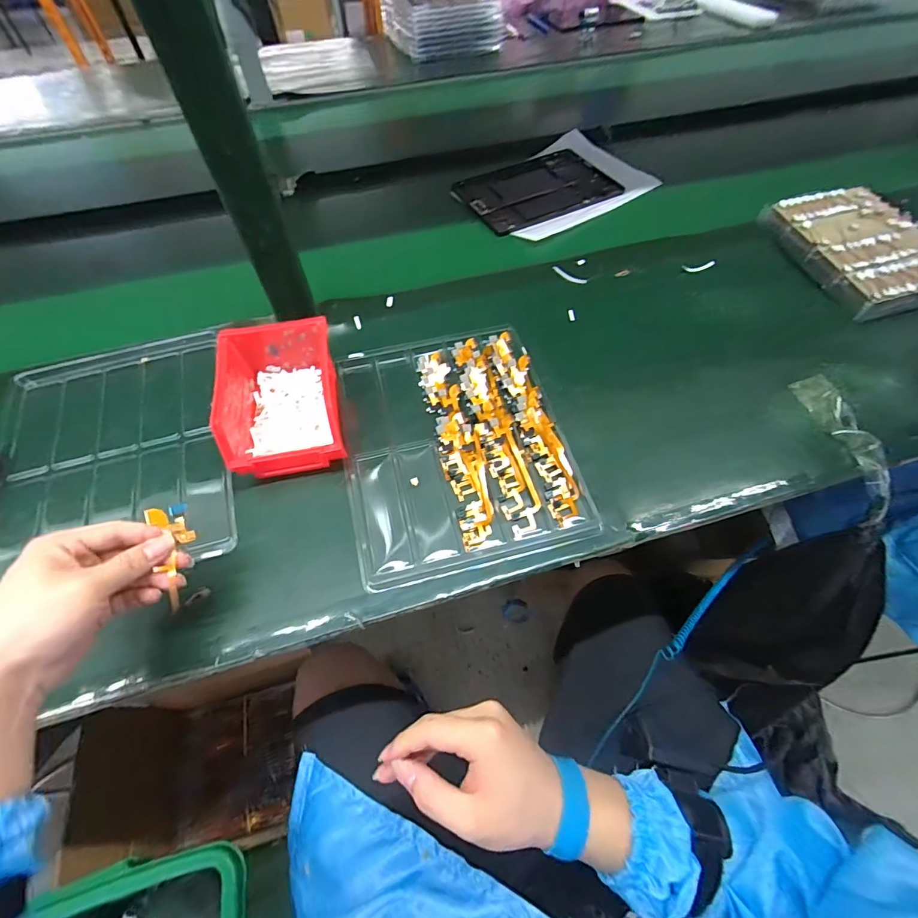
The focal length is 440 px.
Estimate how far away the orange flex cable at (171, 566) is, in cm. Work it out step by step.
Edge pixels: (152, 508), (176, 612)
Actual span ≈ 8.0 cm
Apparent span = √((176 - 152)² + (612 - 508)²) = 107 px
Distance from the camera = focal length × actual span / apparent span = 440 × 8.0 / 107 = 32.9 cm
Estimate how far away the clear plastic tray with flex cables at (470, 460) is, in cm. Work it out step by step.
Edge pixels: (358, 560), (596, 510)
Actual span ≈ 24.9 cm
Apparent span = √((596 - 358)² + (560 - 510)²) = 243 px
Distance from the camera = focal length × actual span / apparent span = 440 × 24.9 / 243 = 45.1 cm
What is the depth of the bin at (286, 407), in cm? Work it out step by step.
Edge pixels: (277, 322), (277, 477)
Actual span ≈ 15.3 cm
Apparent span = 477 - 322 = 155 px
Distance from the camera = focal length × actual span / apparent span = 440 × 15.3 / 155 = 43.4 cm
